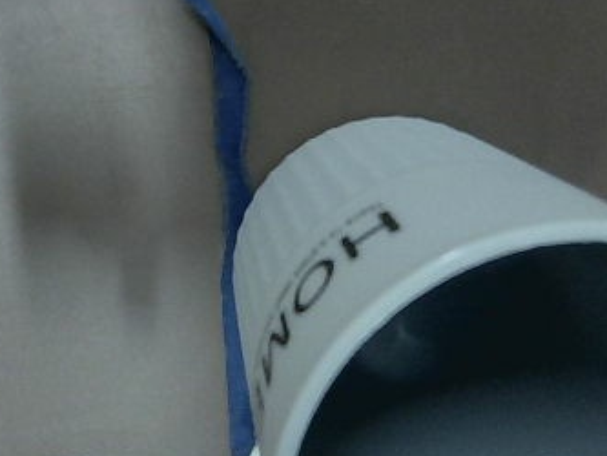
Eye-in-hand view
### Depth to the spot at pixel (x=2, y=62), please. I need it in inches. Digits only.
7.4

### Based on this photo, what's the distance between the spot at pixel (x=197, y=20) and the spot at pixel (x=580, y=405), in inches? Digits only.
4.6

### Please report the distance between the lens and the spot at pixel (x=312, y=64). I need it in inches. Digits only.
7.8

